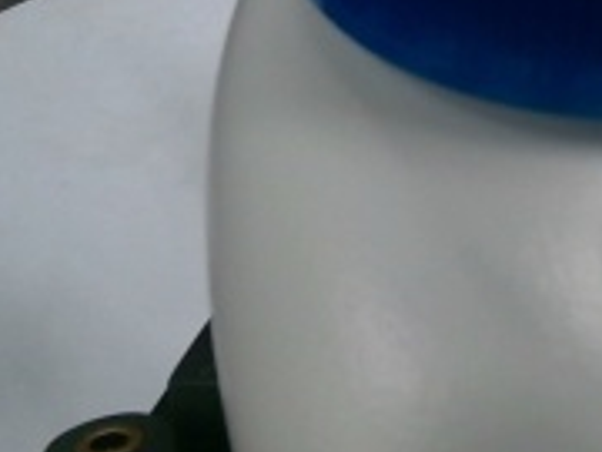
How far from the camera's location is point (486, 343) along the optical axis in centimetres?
5.9

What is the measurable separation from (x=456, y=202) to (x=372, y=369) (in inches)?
0.65

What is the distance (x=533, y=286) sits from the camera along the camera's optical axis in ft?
0.195

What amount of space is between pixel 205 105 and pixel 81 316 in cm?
14.0

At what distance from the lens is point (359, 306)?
0.211 feet

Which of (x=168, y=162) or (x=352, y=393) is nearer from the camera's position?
(x=352, y=393)

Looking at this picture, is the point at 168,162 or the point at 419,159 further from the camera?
the point at 168,162

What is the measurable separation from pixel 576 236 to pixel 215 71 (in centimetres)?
40.5

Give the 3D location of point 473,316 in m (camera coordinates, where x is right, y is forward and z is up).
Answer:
(0.015, 0.060, -0.008)

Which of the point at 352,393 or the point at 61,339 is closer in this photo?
the point at 352,393

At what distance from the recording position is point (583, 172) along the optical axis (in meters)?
0.062

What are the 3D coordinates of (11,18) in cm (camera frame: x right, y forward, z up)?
(-17.4, 49.5, 12.7)

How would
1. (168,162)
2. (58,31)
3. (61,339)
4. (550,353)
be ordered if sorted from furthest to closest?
(58,31)
(168,162)
(61,339)
(550,353)

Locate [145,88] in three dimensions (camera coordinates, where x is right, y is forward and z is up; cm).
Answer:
(-8.6, 44.5, 7.8)

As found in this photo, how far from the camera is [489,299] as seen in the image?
0.060 metres

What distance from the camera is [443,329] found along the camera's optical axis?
0.061 metres

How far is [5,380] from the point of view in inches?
13.49

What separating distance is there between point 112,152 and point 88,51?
0.086m

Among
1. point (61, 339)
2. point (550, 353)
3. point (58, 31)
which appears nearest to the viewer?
point (550, 353)

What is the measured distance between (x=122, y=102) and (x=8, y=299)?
132mm

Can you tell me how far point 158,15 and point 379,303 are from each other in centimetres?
45.1

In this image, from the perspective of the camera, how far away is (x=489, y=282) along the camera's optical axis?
0.199 ft

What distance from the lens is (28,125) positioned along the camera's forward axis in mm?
437
